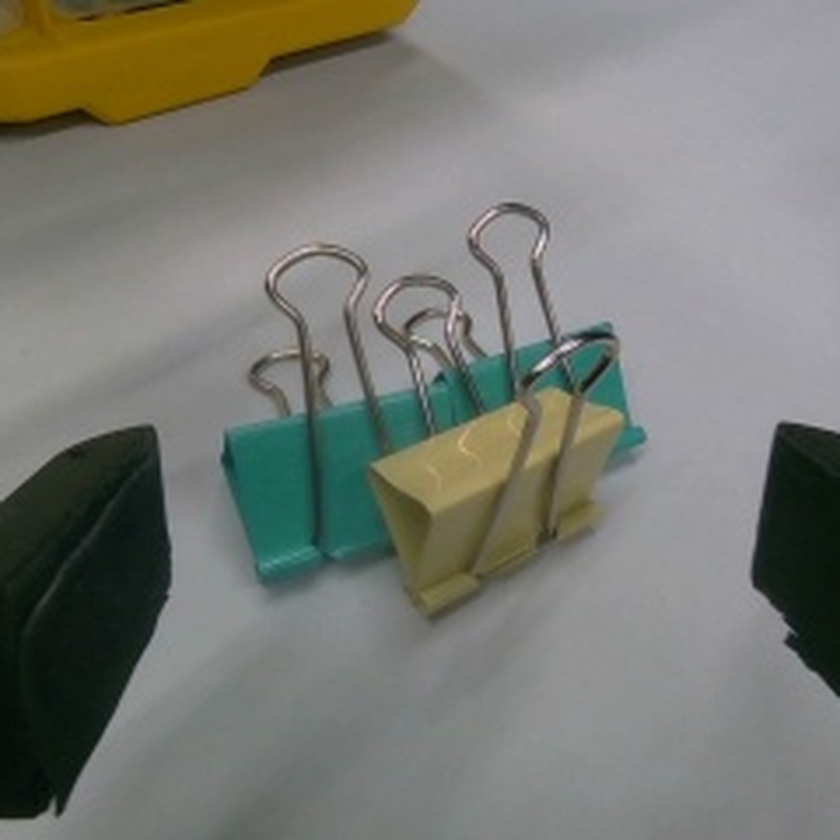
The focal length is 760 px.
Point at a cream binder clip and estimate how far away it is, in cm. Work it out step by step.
Pixel: (484, 488)
Edge pixels: (397, 550), (611, 411)
Size in pixels = √((611 − 397)² + (550 − 411)²) = 255 px
Actual size ≈ 4.6 cm
Depth = focal length × actual size ÷ size in pixels = 760 × 4.6 ÷ 255 = 13.7 cm
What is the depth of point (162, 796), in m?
0.114
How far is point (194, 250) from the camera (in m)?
0.195
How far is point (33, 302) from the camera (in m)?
0.176
